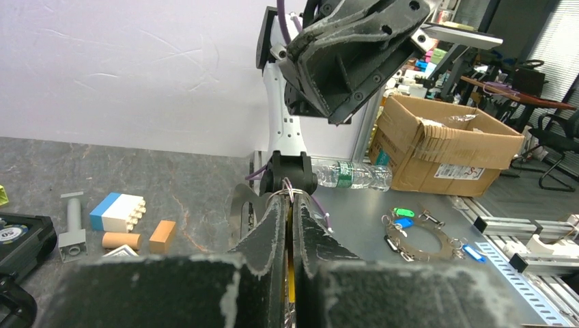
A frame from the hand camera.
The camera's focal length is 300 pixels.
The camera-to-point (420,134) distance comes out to 655 mm.
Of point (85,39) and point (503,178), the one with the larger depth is point (503,178).
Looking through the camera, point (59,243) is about 406 mm away.
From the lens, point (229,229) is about 537 mm away.
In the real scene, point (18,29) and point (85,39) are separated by 126 mm, point to point.
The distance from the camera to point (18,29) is 620 mm.
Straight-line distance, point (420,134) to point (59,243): 681 mm.
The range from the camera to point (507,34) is 3347 mm.
